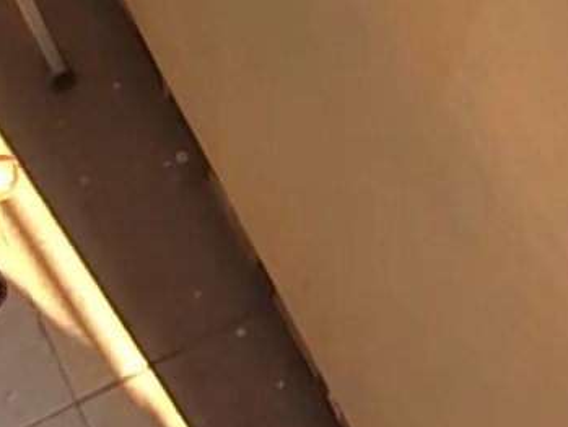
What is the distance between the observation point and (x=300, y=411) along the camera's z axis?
1398mm

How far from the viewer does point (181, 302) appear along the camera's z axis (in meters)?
1.428

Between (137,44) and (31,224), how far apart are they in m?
0.376

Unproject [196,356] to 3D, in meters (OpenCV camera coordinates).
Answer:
(-0.131, 0.211, 1.422)

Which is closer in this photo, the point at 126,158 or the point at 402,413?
the point at 402,413

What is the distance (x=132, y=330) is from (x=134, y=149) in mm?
286

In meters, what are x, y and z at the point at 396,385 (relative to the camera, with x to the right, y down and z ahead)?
(0.150, 0.228, 1.287)

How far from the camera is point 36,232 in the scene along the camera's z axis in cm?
143.6

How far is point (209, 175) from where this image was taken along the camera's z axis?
57.84 inches

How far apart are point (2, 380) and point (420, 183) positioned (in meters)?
0.663

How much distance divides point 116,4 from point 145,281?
50.2cm

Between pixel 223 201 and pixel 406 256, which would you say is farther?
pixel 223 201

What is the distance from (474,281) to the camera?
1.270 metres

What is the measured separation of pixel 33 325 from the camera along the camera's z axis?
140.5cm

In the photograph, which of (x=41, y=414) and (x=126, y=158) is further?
(x=126, y=158)

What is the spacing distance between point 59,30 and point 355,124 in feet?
1.954

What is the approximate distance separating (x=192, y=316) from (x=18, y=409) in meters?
0.281

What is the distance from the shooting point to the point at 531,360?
122.0cm

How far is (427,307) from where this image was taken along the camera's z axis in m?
1.290

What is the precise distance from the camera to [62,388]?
1.383 metres

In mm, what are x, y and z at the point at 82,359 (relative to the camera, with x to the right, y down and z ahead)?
(-297, 213, 1399)
